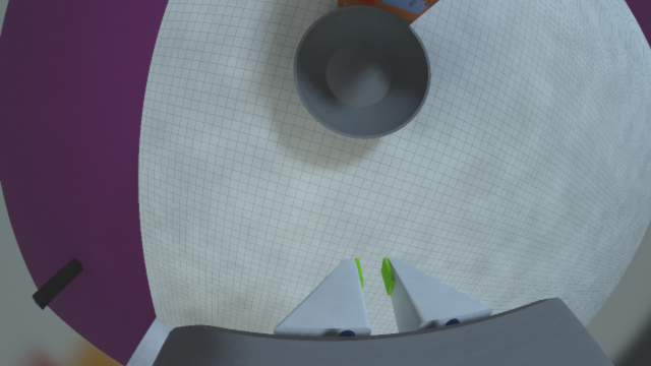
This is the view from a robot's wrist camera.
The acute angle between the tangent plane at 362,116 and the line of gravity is 37°.
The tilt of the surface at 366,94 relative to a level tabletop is 0°.
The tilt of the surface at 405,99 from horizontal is 56°.
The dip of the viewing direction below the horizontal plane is 71°.
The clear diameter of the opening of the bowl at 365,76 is 111mm.
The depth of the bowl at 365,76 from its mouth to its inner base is 37mm.
